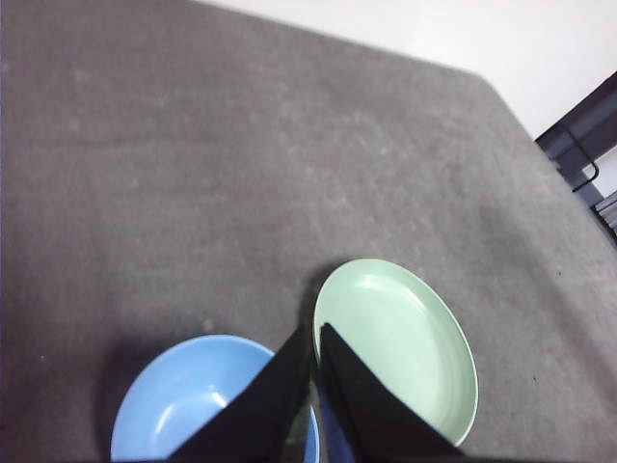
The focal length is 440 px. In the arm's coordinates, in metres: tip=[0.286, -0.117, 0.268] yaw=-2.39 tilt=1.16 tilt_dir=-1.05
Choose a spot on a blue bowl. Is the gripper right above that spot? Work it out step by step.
Blue bowl: pixel (191, 381)
Going straight down, the gripper lands: below the picture
Error right in the picture ≈ 0.009 m
Error up in the picture ≈ 0.079 m
Picture right, in the arm's axes = (cos(yaw), sin(yaw)) = (cos(-2.39), sin(-2.39)) = (-0.731, -0.683)
Picture up, in the arm's axes = (-sin(yaw), cos(yaw)) = (0.683, -0.731)
Move = error right * picture right + error up * picture up = 0.009 * (-0.731, -0.683) + 0.079 * (0.683, -0.731) = (0.047, -0.064) m
Target = tip + move = (0.286, -0.117) + (0.047, -0.064) = (0.333, -0.181) m
Distance to move = sqrt(0.047^2 + (-0.064)^2) = 0.079 m
Lined up (within 0.02 m)? 0.079 >= 0.02, so no
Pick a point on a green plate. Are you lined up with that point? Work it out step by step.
Green plate: pixel (387, 313)
Going straight down, the gripper lands: below the picture
Error right in the picture ≈ 0.210 m
Error up in the picture ≈ 0.202 m
Picture right, in the arm's axes = (cos(yaw), sin(yaw)) = (cos(-2.39), sin(-2.39)) = (-0.731, -0.683)
Picture up, in the arm's axes = (-sin(yaw), cos(yaw)) = (0.683, -0.731)
Move = error right * picture right + error up * picture up = 0.210 * (-0.731, -0.683) + 0.202 * (0.683, -0.731) = (-0.016, -0.291) m
Target = tip + move = (0.286, -0.117) + (-0.016, -0.291) = (0.270, -0.408) m
Distance to move = sqrt((-0.016)^2 + (-0.291)^2) = 0.291 m
Lined up (within 0.02 m)? 0.291 >= 0.02, so no
